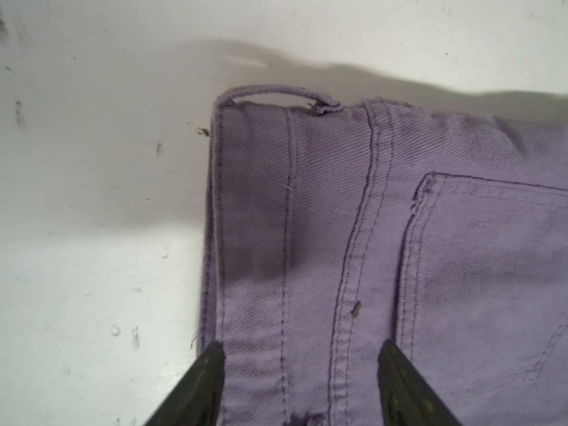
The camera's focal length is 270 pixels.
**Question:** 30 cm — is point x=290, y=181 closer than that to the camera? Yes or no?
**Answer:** Yes

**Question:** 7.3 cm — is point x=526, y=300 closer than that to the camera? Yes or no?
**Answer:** No

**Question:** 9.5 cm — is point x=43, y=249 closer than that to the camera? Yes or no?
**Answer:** No

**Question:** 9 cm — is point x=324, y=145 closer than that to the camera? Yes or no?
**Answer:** No

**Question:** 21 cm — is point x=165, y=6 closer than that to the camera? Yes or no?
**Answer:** Yes

